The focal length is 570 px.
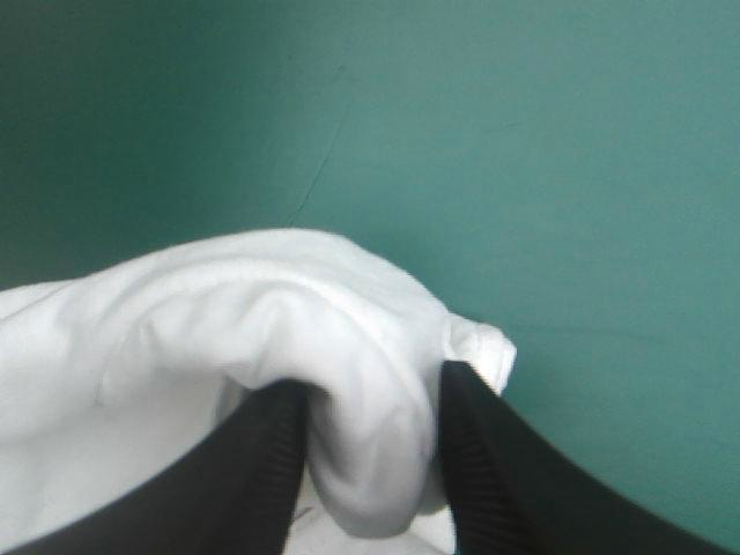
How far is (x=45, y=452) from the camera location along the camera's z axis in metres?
0.143

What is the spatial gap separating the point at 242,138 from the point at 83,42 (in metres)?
0.057

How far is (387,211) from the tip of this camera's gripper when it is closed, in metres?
0.066

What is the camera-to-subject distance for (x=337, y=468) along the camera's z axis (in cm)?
10.7

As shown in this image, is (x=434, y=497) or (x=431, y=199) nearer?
(x=434, y=497)

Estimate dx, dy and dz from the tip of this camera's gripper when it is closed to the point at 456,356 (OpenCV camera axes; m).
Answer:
(0.021, -0.005, 0.025)

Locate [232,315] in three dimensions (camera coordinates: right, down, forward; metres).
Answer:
(-0.028, 0.013, 0.118)

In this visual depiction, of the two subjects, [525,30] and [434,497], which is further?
[525,30]

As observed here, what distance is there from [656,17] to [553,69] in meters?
0.034

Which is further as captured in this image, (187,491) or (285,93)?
(285,93)

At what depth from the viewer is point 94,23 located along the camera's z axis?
0.579ft

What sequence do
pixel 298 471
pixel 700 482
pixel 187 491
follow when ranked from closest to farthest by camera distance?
pixel 187 491, pixel 298 471, pixel 700 482

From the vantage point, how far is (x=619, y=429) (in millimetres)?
166

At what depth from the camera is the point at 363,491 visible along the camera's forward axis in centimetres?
10.6

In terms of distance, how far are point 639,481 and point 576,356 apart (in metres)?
0.039

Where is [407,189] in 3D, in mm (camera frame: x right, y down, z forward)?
(12, -19, 171)

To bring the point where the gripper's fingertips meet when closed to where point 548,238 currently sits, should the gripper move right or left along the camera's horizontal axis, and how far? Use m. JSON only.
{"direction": "right", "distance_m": 0.052}

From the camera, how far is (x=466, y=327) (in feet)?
0.532

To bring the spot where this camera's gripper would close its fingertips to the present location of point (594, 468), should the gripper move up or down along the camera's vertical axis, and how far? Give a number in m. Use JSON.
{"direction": "down", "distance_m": 0.031}

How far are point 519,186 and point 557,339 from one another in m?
0.046

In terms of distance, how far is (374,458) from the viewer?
0.105m

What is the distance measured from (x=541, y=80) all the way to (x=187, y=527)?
15.4 cm

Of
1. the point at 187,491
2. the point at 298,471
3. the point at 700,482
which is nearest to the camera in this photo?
the point at 187,491

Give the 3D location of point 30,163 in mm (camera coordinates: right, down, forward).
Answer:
(-102, -26, 175)

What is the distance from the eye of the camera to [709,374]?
0.166 metres

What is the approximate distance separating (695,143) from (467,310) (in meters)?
0.083

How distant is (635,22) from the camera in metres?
0.172
